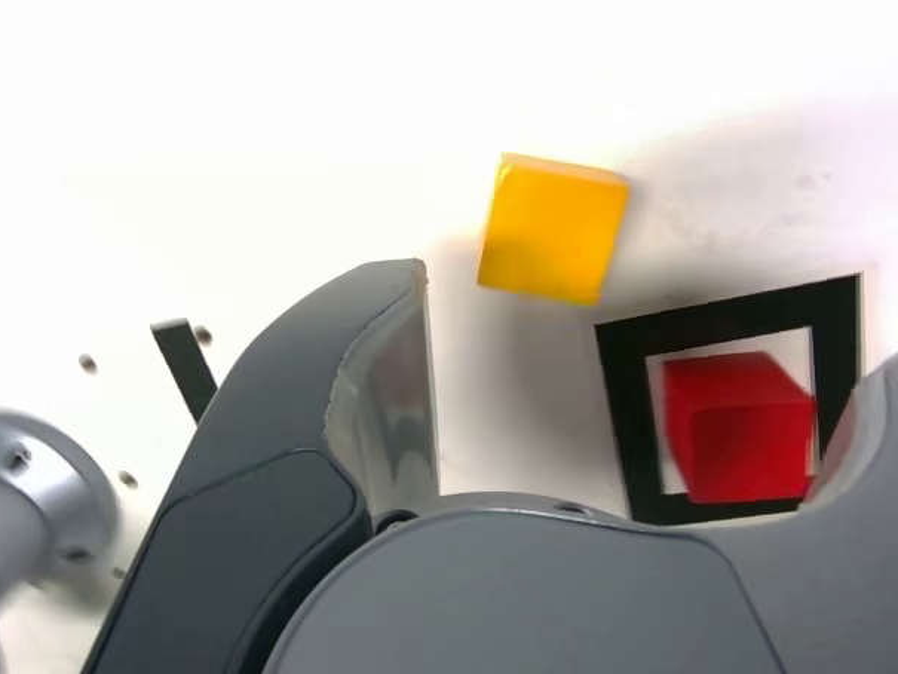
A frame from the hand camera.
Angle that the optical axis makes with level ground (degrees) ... 66°
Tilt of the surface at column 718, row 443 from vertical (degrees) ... 87°
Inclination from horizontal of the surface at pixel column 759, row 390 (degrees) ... 89°
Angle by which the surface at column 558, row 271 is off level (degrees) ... 1°
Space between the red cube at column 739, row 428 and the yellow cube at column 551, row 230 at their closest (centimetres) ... 5 centimetres
